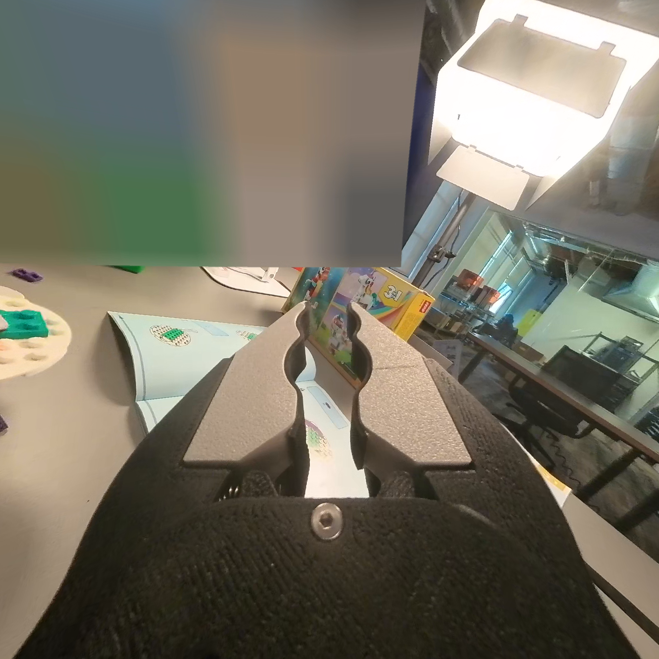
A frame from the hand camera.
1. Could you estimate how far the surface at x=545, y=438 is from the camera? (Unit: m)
2.830 metres.
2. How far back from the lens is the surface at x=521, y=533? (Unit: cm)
5.2 centimetres.
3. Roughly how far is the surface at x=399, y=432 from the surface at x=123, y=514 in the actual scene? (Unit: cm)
6.1 centimetres.
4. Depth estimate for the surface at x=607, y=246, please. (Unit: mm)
3769 millimetres.
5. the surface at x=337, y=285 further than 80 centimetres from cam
No.
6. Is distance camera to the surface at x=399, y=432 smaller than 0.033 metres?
No.
